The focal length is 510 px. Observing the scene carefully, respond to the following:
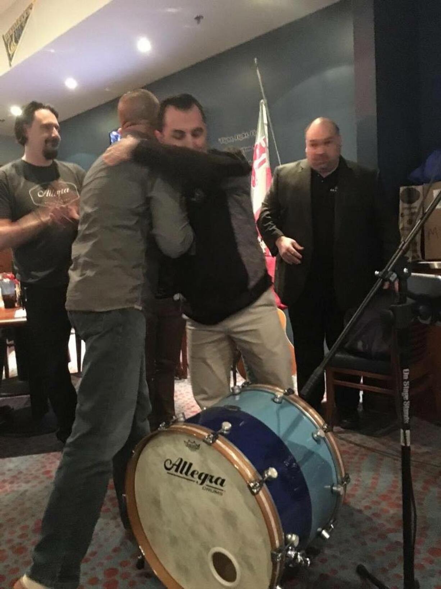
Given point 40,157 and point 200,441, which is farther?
point 40,157

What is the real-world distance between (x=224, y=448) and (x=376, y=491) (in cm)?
107

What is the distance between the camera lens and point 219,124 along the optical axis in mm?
4117

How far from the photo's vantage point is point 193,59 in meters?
4.11

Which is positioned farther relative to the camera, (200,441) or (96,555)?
(96,555)

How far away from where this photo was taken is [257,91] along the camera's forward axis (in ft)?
12.5

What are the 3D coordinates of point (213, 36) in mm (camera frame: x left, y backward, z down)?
(48, -3660, -1863)

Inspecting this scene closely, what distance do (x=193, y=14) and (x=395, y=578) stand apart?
10.8 feet

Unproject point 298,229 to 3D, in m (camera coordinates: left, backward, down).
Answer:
(-0.38, -2.47, -0.32)

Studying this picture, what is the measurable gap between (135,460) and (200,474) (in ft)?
0.74

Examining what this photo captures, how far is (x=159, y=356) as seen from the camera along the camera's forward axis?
2453 mm

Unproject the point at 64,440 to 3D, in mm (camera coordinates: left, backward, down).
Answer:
(780, -2529, 727)

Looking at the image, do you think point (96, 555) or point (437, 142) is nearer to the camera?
point (96, 555)

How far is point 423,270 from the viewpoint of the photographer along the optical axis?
101 inches

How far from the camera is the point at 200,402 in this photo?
170 centimetres

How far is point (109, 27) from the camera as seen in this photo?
3.42 m

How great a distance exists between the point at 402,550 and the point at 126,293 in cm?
117

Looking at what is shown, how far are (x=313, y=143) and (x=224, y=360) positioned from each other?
4.08 ft

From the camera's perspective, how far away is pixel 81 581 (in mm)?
1514

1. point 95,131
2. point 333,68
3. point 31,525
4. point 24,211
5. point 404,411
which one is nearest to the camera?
point 404,411

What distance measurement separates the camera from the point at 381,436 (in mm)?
2496

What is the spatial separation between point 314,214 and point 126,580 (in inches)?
68.0

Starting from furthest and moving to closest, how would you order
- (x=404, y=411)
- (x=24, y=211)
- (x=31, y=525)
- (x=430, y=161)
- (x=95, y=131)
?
(x=95, y=131), (x=430, y=161), (x=24, y=211), (x=31, y=525), (x=404, y=411)
